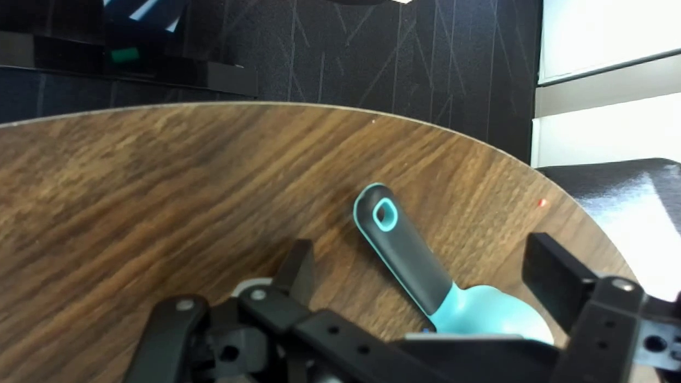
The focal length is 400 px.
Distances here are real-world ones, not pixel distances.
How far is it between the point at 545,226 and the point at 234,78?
1046mm

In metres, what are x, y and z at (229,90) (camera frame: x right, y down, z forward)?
(-0.314, -0.283, 1.134)

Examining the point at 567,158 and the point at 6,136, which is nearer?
the point at 6,136

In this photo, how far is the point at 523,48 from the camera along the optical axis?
1.877 metres

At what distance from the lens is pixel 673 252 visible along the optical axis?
1.081 m

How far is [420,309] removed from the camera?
0.642 feet

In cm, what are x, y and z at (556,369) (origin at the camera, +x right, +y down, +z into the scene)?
(4.0, 3.3, 7.4)

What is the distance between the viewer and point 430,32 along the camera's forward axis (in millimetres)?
1586

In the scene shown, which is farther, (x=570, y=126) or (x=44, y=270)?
(x=570, y=126)

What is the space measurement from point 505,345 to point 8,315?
0.452ft

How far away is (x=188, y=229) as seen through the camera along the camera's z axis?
0.142 metres

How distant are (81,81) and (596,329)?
1.208 m

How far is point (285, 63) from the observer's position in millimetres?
1287

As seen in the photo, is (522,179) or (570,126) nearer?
(522,179)

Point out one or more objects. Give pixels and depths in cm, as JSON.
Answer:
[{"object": "blue spoon", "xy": [448, 299], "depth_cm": 19.5}]

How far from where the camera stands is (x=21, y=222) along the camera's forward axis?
0.119 m

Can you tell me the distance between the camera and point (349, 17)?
1404 mm

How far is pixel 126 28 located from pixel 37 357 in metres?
0.678
